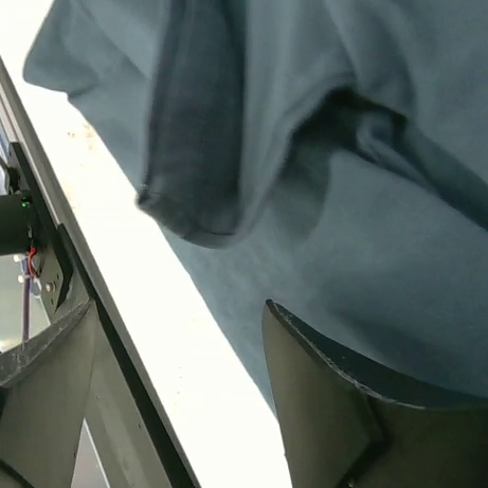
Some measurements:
Input: I need to know whether the cloth seen at 378,248 is less than 1.3 inches from the hand's fingertips.
Output: no
